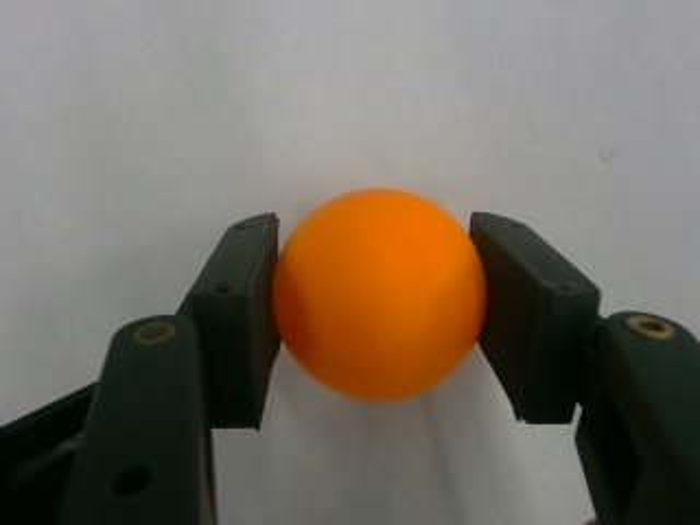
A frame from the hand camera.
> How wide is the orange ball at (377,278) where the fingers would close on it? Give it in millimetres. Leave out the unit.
40
